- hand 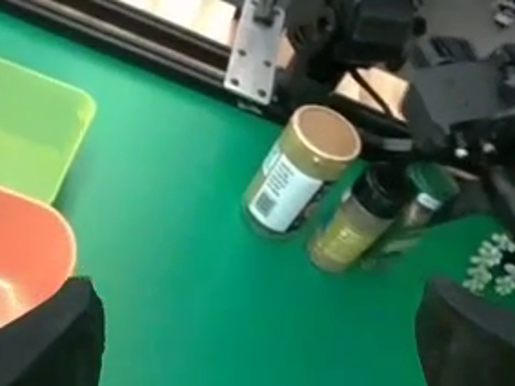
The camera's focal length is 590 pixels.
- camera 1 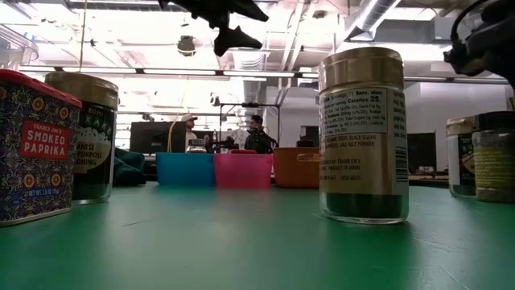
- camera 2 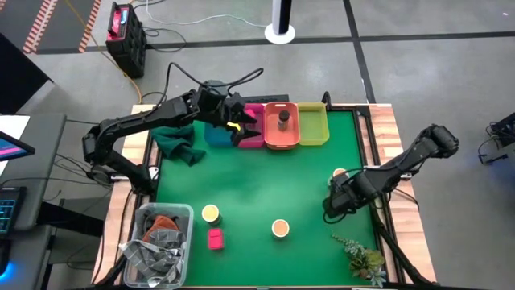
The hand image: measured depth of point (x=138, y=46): 0.593 m
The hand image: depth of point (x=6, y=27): 0.549 m
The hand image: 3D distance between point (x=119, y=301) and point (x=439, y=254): 0.333 m
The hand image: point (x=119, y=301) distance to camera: 0.424 m
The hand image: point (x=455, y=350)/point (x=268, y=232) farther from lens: point (x=268, y=232)
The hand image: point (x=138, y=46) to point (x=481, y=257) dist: 0.401 m
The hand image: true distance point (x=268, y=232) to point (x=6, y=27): 0.318 m
